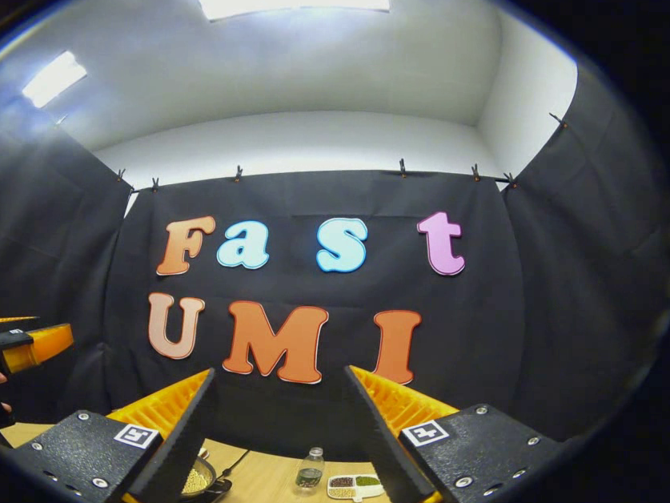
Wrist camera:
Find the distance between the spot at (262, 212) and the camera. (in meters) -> 0.966 meters
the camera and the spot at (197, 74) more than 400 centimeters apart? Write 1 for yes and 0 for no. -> 0
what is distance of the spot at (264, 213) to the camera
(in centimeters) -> 96.4 centimeters
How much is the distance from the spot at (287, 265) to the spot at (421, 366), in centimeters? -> 60.4 centimeters
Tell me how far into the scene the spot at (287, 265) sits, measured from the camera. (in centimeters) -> 87.8 centimeters
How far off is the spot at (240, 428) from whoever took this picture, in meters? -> 0.666 meters
